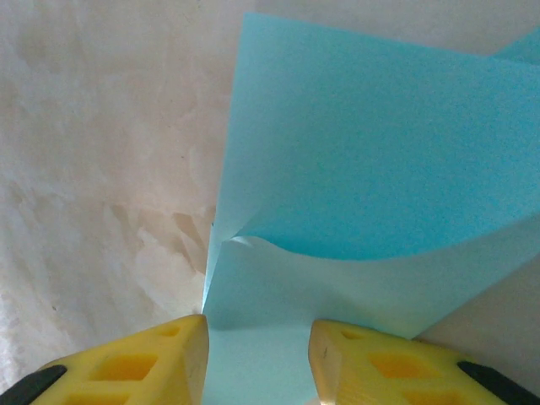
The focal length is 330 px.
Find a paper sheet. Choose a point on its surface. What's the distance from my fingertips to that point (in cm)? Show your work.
Where the fingertips would meet: at (272, 331), depth ≈ 9.3 cm
Paper sheet: at (374, 148), depth ≈ 6.9 cm
Forward = object depth − fingertip depth = 6.9 − 9.3 = -2.4 cm
Right of the fingertips ≈ 2.1 cm
Down from the fingertips ≈ -4.7 cm
Straight-line distance = √(forward² + right² + down²) = √((-2.4)² + 2.1² + (-4.7)²) = 5.7 cm
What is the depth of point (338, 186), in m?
0.075
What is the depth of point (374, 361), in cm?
6.6
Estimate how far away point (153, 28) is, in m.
0.094
